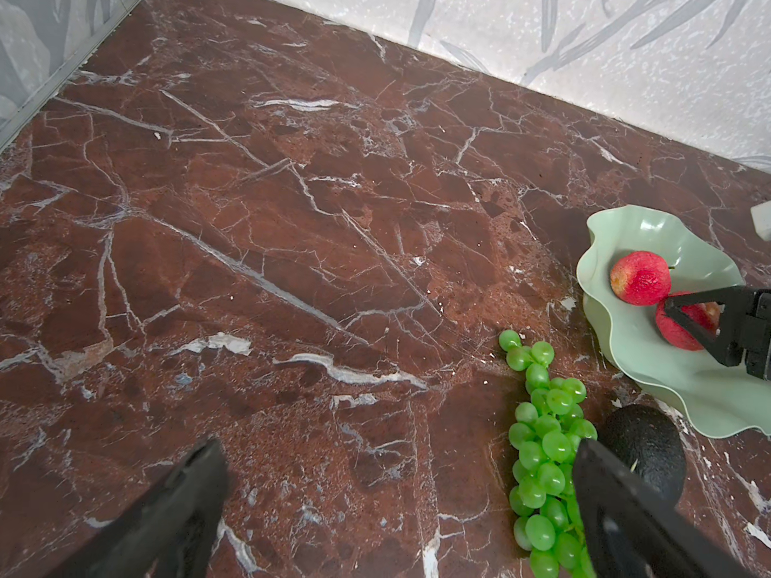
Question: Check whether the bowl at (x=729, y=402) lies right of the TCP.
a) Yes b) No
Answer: a) Yes

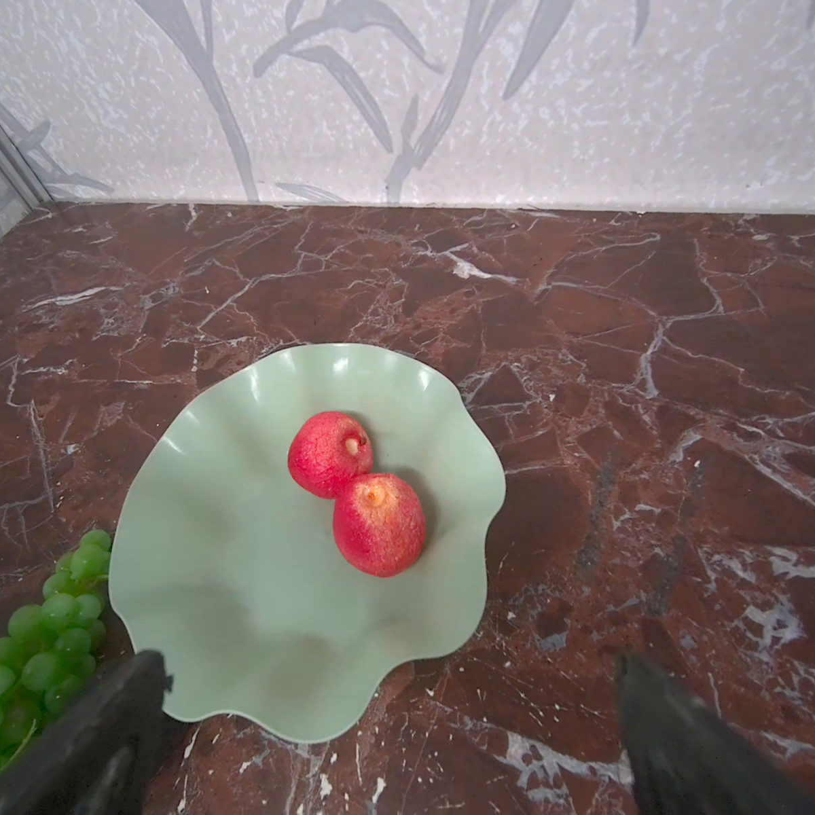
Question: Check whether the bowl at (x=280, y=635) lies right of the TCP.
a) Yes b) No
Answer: b) No

